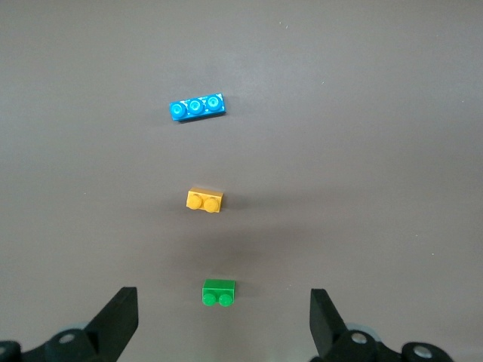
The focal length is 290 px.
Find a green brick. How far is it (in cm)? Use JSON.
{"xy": [219, 290], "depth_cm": 58.1}
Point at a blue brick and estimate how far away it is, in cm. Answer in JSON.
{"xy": [207, 105], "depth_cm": 50.7}
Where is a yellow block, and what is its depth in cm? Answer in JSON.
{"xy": [201, 199], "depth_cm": 54.3}
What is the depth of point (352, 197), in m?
0.58
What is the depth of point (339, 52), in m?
0.53
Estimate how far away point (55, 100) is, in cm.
54.7
